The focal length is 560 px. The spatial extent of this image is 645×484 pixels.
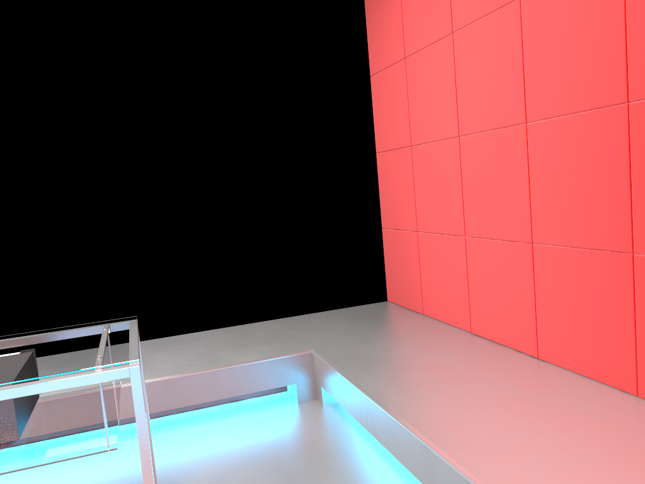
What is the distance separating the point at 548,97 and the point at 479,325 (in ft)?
3.82

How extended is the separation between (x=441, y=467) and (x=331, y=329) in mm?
1583

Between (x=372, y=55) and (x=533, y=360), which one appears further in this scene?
(x=372, y=55)

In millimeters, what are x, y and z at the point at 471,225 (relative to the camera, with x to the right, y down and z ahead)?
(735, -82, 2757)

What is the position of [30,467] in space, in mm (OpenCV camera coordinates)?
(-678, 523, 1298)

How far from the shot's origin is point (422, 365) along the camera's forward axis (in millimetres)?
2450

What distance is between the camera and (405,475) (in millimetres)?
2026

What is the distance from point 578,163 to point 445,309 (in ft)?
4.12

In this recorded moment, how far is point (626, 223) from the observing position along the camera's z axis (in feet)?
6.20

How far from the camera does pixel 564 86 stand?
208cm

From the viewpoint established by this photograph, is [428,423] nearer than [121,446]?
Yes

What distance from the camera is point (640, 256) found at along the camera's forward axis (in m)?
1.85

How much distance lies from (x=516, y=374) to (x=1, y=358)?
5.94 ft

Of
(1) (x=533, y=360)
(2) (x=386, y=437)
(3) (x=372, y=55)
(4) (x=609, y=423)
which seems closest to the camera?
(4) (x=609, y=423)

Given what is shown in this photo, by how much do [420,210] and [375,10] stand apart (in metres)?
1.31

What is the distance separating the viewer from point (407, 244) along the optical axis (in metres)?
3.43

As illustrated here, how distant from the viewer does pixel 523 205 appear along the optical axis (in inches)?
93.6

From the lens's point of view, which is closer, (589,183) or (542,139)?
(589,183)

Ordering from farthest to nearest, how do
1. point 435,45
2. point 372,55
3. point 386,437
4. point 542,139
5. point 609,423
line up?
1. point 372,55
2. point 435,45
3. point 542,139
4. point 386,437
5. point 609,423

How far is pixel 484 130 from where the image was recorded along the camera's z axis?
257 cm

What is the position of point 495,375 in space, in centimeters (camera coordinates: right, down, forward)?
(70, 54, 225)

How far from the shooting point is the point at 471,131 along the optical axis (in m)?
2.67

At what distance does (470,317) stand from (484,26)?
1.40 metres
